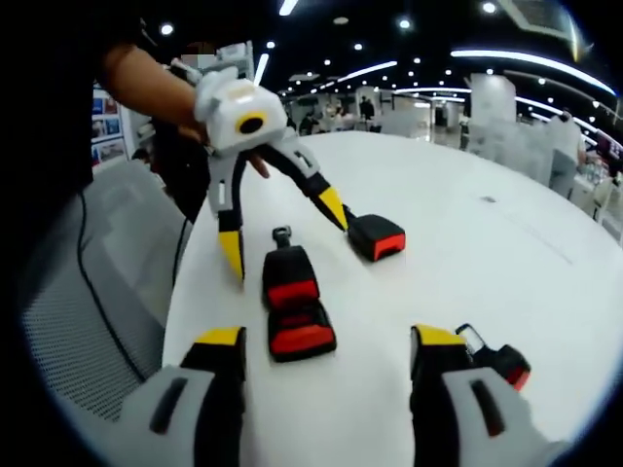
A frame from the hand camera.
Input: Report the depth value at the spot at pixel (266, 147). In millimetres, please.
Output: 199 millimeters.
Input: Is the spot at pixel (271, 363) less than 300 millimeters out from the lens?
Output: Yes.
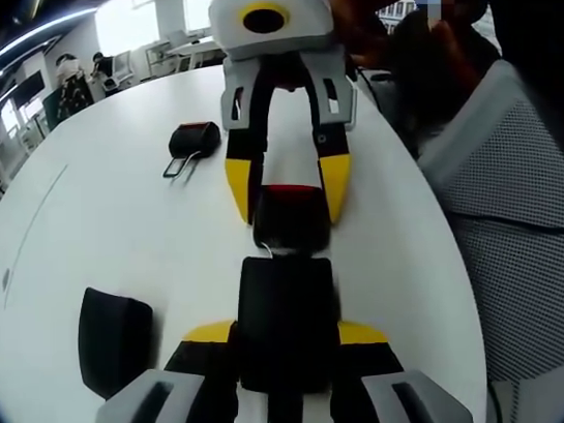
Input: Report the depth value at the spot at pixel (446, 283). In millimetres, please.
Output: 128 millimeters.
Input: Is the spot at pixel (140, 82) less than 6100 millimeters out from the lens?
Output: Yes.
